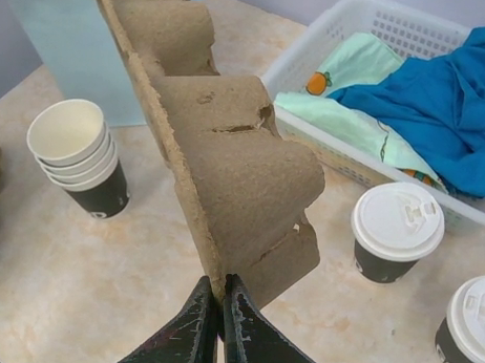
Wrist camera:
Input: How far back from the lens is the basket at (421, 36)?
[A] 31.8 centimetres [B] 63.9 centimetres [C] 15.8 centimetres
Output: [B]
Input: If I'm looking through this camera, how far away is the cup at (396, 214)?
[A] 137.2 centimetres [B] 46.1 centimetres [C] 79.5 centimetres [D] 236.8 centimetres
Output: [B]
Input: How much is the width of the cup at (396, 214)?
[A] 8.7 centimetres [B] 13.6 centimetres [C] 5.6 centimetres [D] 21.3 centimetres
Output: [A]
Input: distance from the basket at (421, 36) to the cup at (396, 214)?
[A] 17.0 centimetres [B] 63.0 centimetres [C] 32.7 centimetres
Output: [C]
